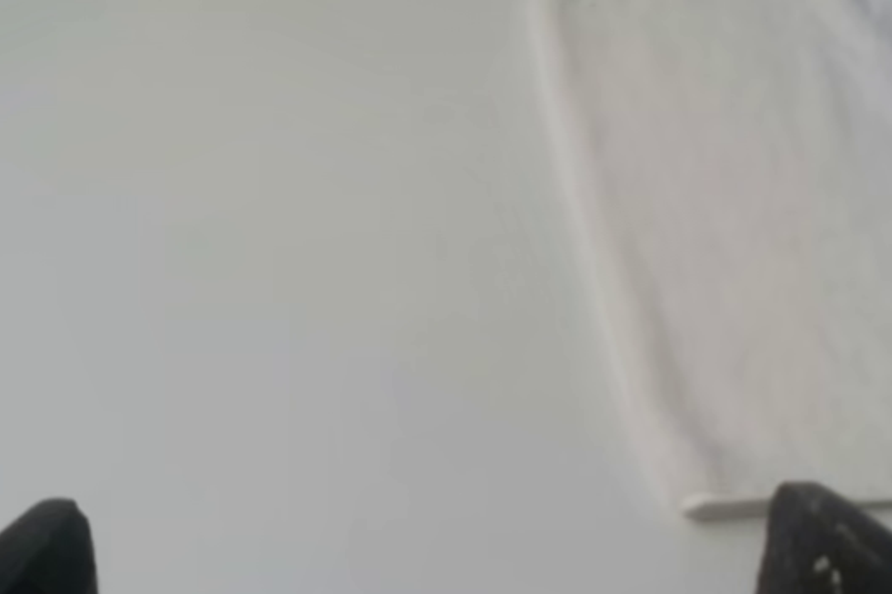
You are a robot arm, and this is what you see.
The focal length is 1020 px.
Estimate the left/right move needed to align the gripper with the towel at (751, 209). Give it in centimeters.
Right by 17.6 cm
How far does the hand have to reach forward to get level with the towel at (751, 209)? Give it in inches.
14.7 in
